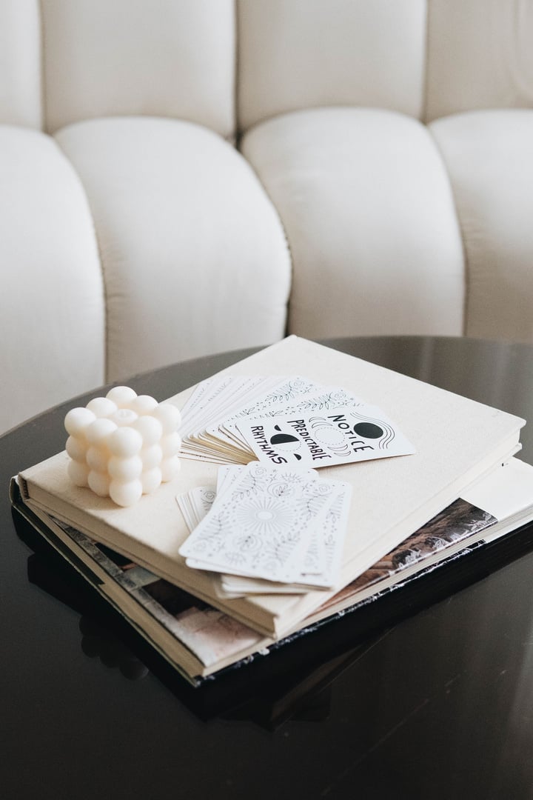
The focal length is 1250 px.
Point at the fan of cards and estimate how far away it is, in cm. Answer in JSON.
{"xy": [283, 423], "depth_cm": 83.7}
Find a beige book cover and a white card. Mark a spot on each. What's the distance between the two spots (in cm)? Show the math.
Beige book cover: pixel (374, 484), depth ≈ 78.3 cm
White card: pixel (325, 437), depth ≈ 82.5 cm
Offset across the image ≈ 4.1 cm
Depth offset = 82.5 − 78.3 = 4.2 cm
Distance = √(offset across the image² + depth offset²) = √(4.1² + 4.2²) = 5.9 cm
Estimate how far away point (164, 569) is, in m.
0.723
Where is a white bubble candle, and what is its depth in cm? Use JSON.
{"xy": [122, 444], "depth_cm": 75.1}
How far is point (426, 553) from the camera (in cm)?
75.5
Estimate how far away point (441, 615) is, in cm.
75.0
